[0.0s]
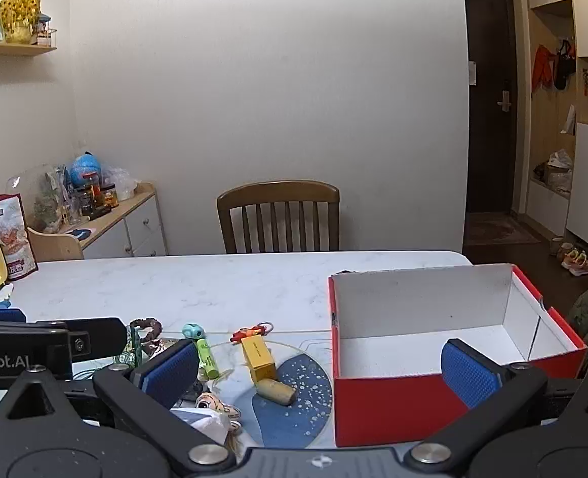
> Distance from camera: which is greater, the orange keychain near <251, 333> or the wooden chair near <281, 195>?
The wooden chair
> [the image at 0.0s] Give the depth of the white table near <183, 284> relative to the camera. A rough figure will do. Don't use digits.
Seventy-six centimetres
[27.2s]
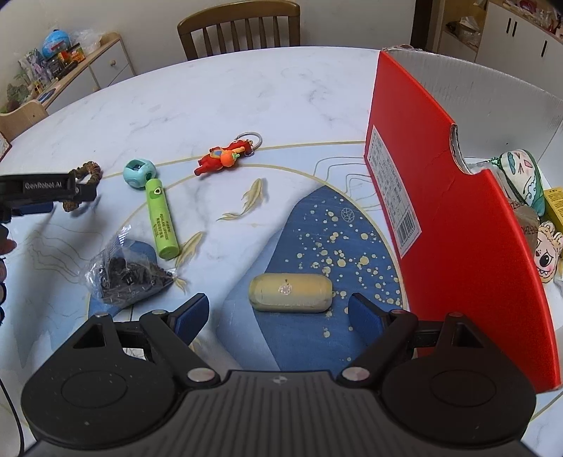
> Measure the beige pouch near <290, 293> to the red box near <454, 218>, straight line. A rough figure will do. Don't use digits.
Ten centimetres
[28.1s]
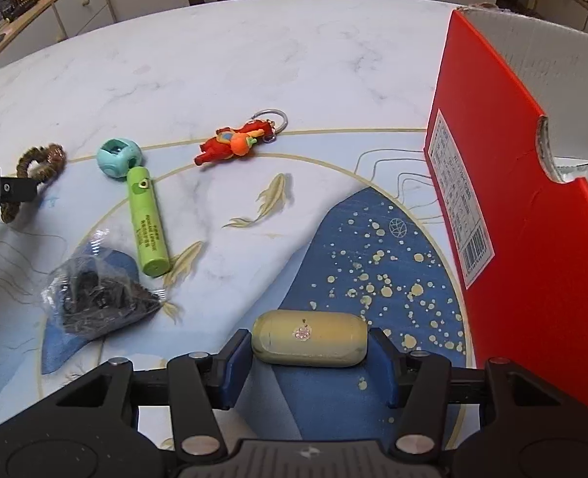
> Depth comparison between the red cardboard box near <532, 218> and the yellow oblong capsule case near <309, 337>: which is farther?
The yellow oblong capsule case
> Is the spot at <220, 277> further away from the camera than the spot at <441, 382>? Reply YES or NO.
YES
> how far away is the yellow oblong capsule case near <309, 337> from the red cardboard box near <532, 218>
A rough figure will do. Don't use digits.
Ten centimetres
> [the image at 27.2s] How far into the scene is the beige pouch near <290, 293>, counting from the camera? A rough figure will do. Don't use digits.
Sixteen centimetres
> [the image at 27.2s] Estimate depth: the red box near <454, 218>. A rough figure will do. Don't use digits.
Ten centimetres
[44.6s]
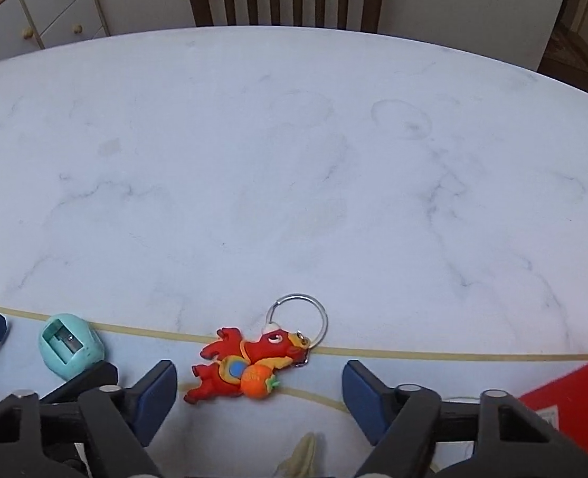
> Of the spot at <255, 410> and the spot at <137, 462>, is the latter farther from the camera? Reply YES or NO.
NO
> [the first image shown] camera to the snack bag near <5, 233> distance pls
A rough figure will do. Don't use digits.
Eighty centimetres
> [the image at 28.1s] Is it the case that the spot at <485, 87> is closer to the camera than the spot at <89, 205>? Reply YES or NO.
YES
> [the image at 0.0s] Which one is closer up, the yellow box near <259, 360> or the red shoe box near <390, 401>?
The red shoe box
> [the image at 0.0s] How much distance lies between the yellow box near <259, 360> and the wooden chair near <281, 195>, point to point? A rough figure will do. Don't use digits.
Ninety-seven centimetres
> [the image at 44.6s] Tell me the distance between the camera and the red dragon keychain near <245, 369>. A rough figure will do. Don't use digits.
Sixteen centimetres
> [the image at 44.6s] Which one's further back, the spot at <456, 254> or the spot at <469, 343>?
The spot at <456, 254>
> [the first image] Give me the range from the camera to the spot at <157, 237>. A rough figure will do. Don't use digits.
One hundred fifty-one centimetres
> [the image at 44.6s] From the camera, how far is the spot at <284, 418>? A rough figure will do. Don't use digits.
Seventeen centimetres
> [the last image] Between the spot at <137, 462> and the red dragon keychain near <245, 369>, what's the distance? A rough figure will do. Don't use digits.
Eleven centimetres
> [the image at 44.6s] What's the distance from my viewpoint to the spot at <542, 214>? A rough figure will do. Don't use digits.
Twenty-three centimetres
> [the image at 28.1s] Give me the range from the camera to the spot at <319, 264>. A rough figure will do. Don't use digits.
Twenty centimetres
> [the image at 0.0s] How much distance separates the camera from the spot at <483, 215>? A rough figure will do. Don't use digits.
Three hundred seven centimetres
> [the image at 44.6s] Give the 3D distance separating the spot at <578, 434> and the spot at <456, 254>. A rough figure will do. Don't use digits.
Twelve centimetres
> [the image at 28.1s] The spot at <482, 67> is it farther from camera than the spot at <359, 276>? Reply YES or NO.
NO
